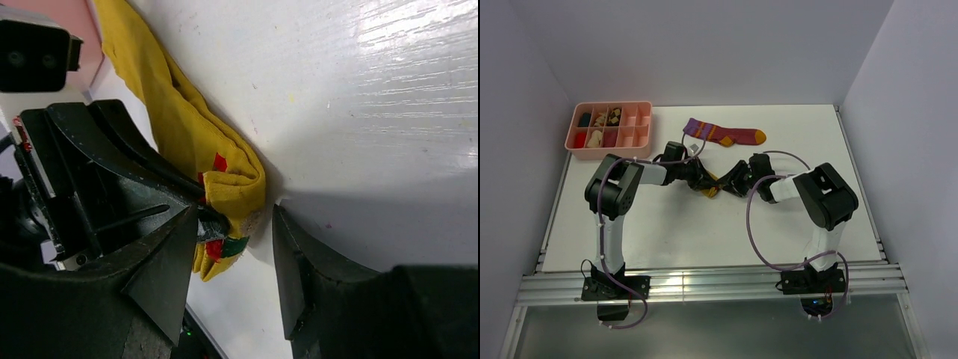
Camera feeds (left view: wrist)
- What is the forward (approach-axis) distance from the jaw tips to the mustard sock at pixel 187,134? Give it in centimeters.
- 5.3 centimeters.
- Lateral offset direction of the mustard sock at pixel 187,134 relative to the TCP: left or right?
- Left.
